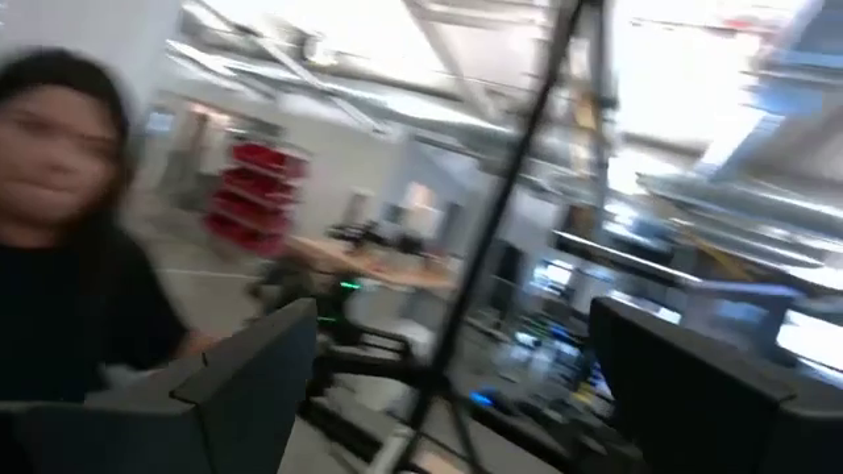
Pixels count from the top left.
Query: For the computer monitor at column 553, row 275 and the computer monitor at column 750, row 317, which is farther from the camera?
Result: computer monitor at column 553, row 275
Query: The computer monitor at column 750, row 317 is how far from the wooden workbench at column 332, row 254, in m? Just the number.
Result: 1.870
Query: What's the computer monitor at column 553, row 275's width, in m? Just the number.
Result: 0.397
